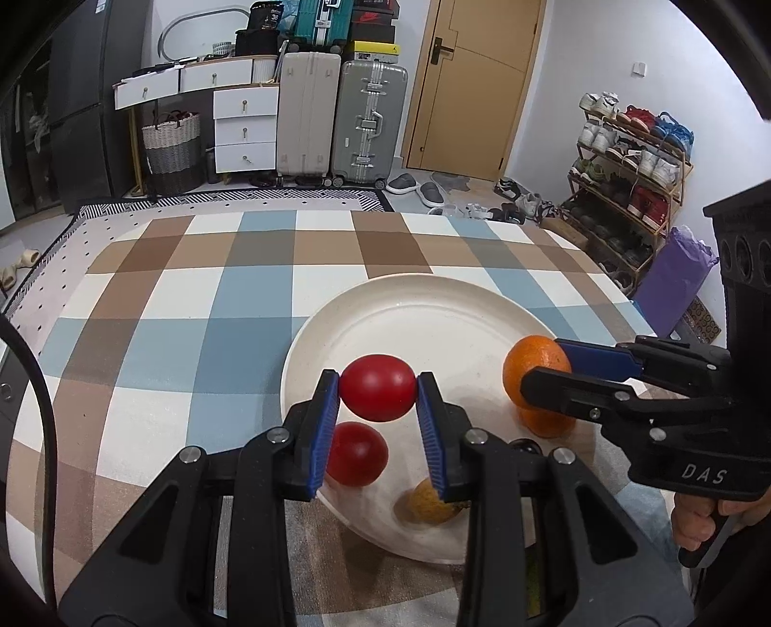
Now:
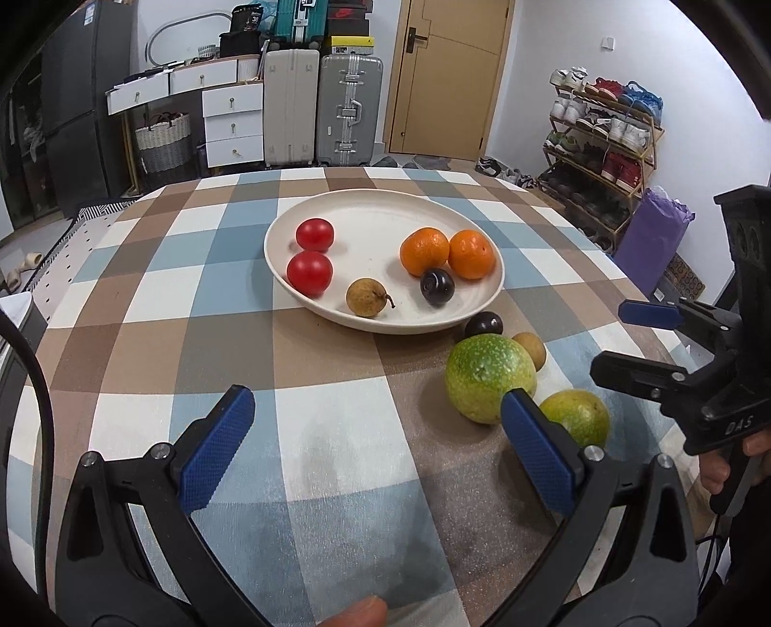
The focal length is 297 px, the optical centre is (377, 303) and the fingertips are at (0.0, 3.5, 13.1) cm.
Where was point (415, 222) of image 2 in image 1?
[480, 324]
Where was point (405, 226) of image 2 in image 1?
[469, 328]
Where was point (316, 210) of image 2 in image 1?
[353, 309]
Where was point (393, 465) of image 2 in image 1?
out of view
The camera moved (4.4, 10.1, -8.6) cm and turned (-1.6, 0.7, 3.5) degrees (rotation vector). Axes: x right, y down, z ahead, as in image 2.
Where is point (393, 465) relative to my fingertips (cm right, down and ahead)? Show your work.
Match in image 1: out of view, so can't triangulate
Estimated depth ~ 14.8 cm
Right of the camera ~ 0.9 cm
Down from the camera ~ 9.1 cm
From the fingertips = (right, down, depth) - fingertips = (0.9, 9.1, 14.8) - (0.0, 3.5, 13.1) = (0.9, 5.6, 1.7) cm
Would the fingertips close on that exact spot? no
